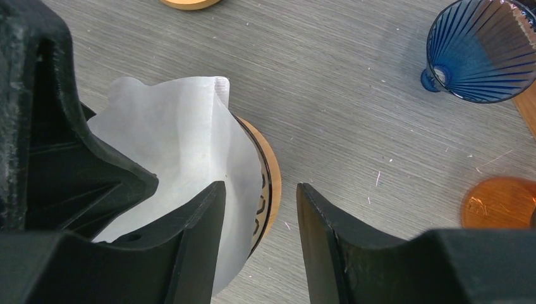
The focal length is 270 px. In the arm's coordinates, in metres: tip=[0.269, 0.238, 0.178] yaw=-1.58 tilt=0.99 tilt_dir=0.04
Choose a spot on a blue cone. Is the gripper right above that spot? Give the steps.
Blue cone: pixel (487, 50)
Spot straight below the gripper: (271, 188)
Error right in the image ≈ 0.211 m
Error up in the image ≈ 0.131 m
Image right, in the arm's axes = (cos(yaw), sin(yaw)) = (cos(-1.58), sin(-1.58)) = (-0.009, -1.000)
Image up, in the arm's axes = (-sin(yaw), cos(yaw)) = (1.000, -0.009)
Move = error right * image right + error up * image up = 0.211 * (-0.009, -1.000) + 0.131 * (1.000, -0.009) = (0.129, -0.212) m
Target = tip + move = (0.269, 0.238) + (0.129, -0.212) = (0.398, 0.026) m
Distance to move = sqrt(0.129^2 + (-0.212)^2) = 0.248 m
Lined up (within 0.02 m)? 0.248 >= 0.02, so no
